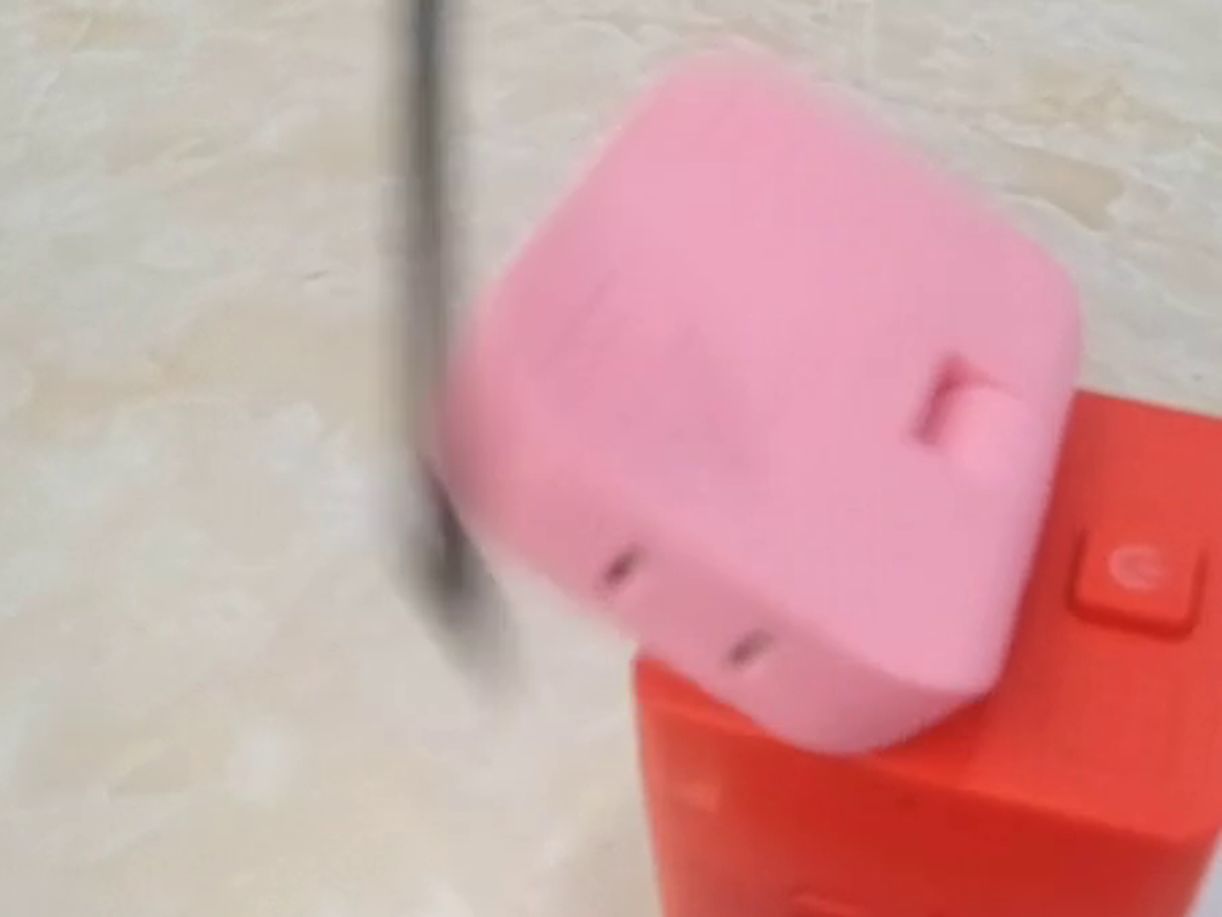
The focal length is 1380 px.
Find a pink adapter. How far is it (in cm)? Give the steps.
Position in the image: (758, 393)
Opposite edges: (542, 230), (1025, 577)
Span in pixels = √((1025 − 542)² + (577 − 230)²) = 595 px
Real span ≈ 5.5 cm
Distance from the camera = focal length × real span / span in pixels = 1380 × 5.5 / 595 = 12.8 cm
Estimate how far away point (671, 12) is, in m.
0.41
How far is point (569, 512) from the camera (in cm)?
11.6
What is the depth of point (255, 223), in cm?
34.0
